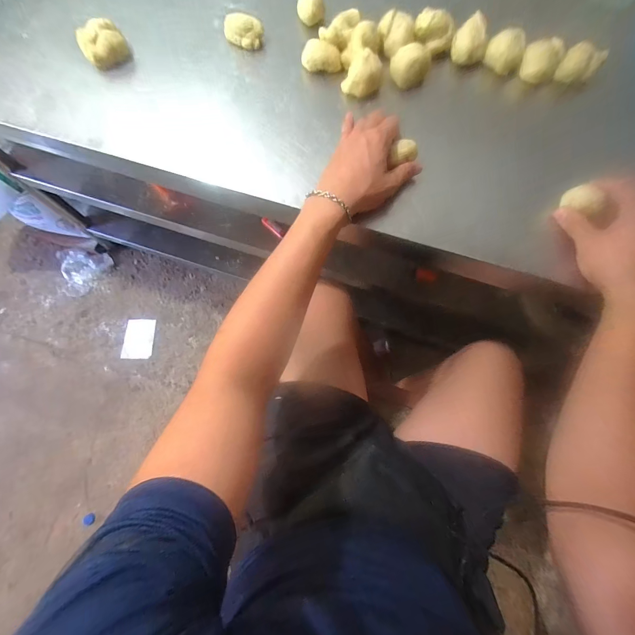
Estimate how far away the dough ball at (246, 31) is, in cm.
47.3
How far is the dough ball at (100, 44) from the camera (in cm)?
45.3
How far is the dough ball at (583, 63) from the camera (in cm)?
45.2
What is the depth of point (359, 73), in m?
0.427
